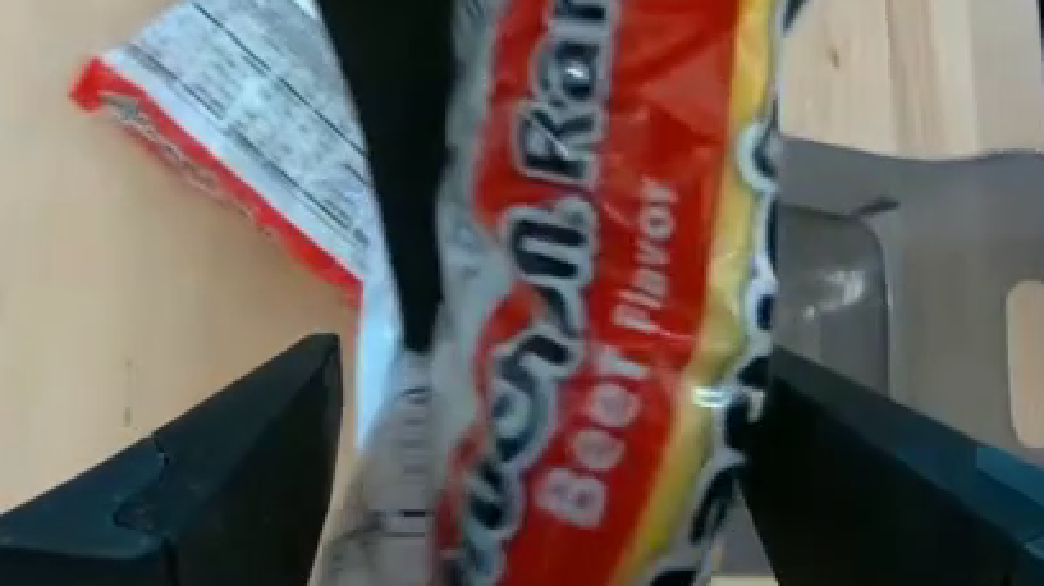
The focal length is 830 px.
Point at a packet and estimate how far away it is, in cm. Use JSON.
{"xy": [523, 556], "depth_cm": 8.6}
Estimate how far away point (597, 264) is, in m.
0.08
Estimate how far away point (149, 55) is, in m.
0.26
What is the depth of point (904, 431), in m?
0.08
